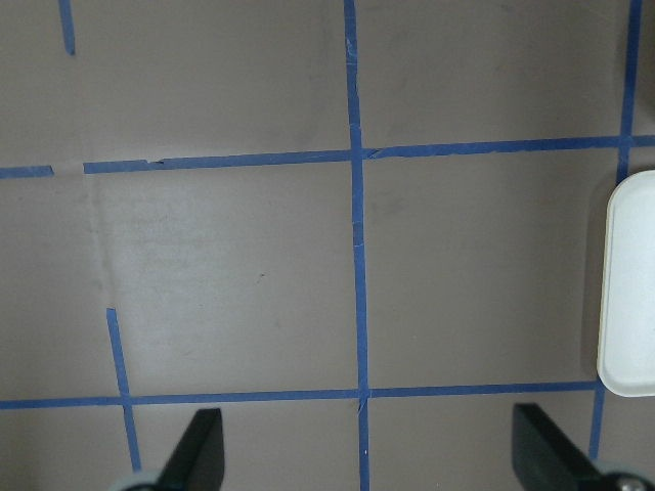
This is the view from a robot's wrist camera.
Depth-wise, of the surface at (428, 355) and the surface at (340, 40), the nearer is the surface at (340, 40).
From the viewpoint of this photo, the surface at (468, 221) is 0.441 meters away.
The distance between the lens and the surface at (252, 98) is 0.419 meters.
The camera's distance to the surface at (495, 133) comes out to 0.421 meters.
